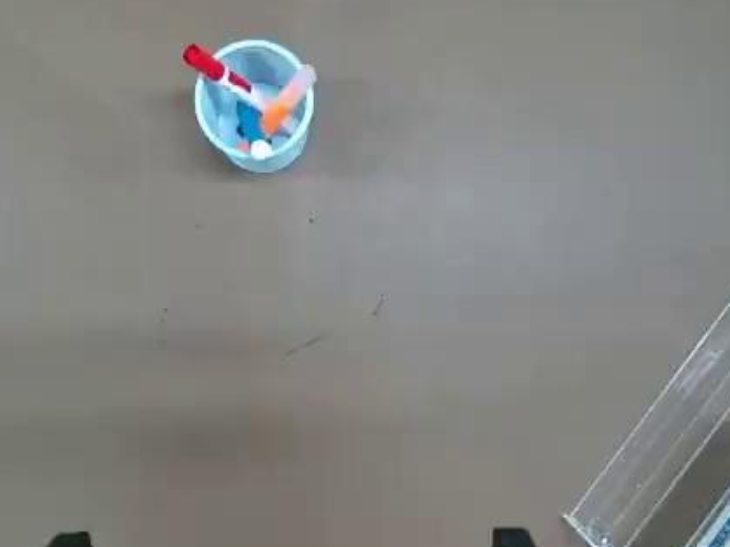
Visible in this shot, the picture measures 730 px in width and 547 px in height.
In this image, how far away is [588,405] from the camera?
625 mm

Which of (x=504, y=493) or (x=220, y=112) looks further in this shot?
(x=504, y=493)

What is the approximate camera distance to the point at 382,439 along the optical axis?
617mm

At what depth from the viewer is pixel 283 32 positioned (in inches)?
24.01

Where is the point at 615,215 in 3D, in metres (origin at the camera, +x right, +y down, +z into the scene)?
(0.228, -0.053, 0.626)

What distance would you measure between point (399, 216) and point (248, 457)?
26.0 centimetres

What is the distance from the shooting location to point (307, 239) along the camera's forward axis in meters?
0.612

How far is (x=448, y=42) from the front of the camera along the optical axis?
61.8cm

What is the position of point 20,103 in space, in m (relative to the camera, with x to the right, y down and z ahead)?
(-0.311, -0.153, 0.598)

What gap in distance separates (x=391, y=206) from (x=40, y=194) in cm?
31.7

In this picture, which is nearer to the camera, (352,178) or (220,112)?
(220,112)

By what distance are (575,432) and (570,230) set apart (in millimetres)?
186

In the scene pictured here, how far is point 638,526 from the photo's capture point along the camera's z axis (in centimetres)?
62.8

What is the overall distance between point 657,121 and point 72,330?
22.28 inches

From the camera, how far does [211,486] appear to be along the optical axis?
609 millimetres

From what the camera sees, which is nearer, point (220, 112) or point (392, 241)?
point (220, 112)

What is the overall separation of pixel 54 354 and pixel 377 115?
365 millimetres

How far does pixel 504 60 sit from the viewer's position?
0.620 metres

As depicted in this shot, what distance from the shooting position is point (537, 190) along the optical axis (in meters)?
0.622

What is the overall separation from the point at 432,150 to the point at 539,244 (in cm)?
12.9

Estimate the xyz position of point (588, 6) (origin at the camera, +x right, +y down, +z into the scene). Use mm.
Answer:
(201, -241, 624)
